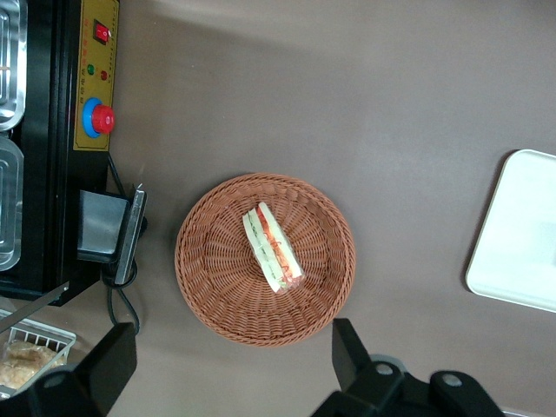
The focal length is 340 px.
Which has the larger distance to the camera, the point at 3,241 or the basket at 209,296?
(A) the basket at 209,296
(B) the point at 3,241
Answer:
A
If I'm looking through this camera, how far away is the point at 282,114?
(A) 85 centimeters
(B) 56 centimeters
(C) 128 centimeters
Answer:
B
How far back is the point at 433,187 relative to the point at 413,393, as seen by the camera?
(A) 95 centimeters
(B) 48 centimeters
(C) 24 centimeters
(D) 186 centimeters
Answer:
B
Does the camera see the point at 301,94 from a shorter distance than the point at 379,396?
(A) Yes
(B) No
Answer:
B
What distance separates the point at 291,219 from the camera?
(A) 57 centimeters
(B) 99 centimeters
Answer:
A
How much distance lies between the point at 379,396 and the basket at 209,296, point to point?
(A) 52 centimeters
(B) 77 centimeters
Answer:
A
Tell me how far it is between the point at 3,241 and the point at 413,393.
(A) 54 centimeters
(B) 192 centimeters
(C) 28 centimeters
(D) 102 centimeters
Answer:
A
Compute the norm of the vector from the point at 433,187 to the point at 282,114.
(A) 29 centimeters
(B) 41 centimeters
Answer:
A
